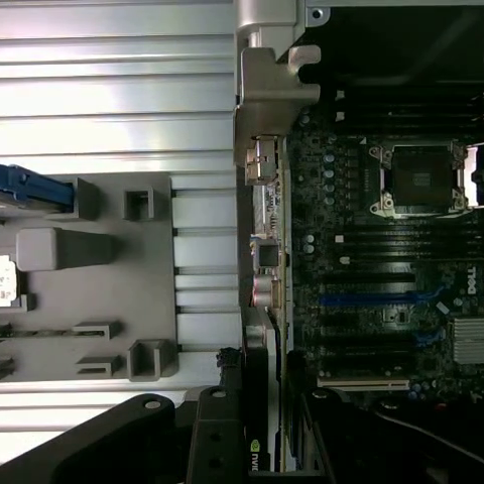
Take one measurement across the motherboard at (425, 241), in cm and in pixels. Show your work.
True size ~ 30.4 cm
Endpoints: (425, 89), (425, 398)
Size in pixels = 398 - 89 = 309 px
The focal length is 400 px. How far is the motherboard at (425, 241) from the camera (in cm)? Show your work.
Distance = focal length * true size / size in pixels = 400 * 30.4 / 309 = 39.4 cm
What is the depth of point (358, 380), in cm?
37.9
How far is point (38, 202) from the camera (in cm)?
31.3
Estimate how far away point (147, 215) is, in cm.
38.7
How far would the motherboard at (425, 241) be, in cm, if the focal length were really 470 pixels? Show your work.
Distance = focal length * true size / size in pixels = 470 * 30.4 / 309 = 46.2 cm
